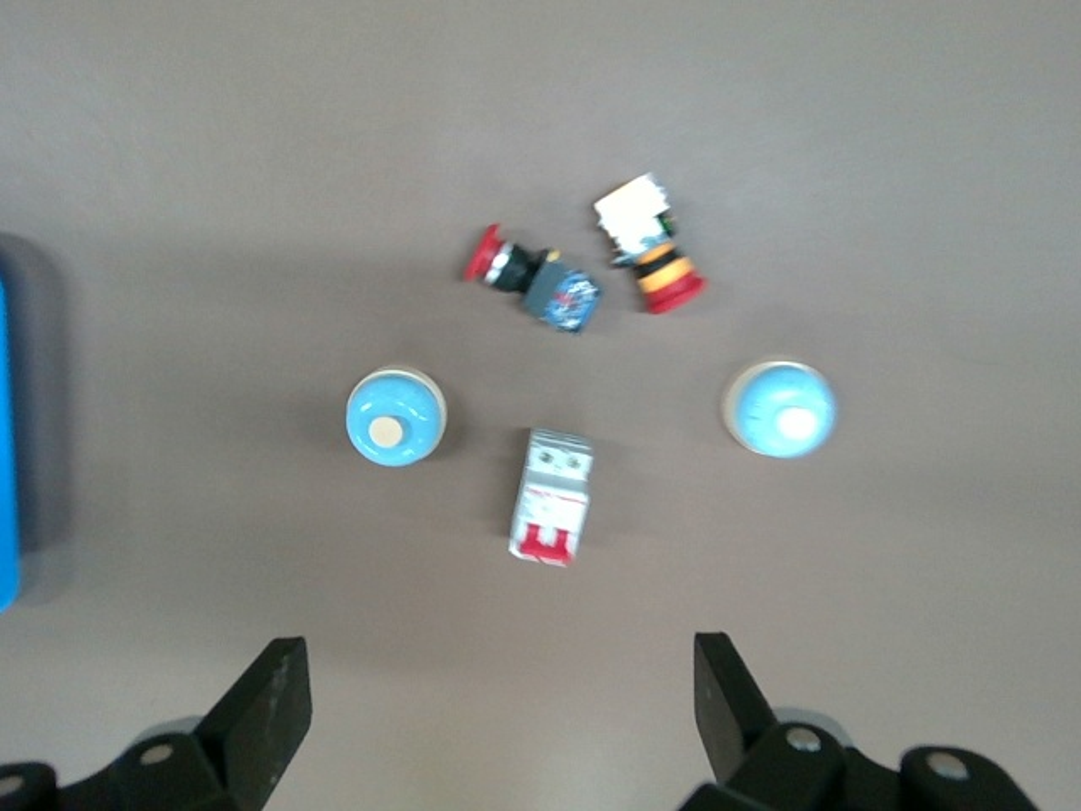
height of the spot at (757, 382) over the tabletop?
0.8 in

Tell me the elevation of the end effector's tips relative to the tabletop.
10.9 in

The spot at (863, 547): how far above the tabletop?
0.0 in

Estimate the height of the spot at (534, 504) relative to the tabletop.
2.5 in

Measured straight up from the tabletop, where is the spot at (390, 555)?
0.0 in

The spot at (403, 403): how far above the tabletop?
1.4 in

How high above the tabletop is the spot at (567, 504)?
2.5 in

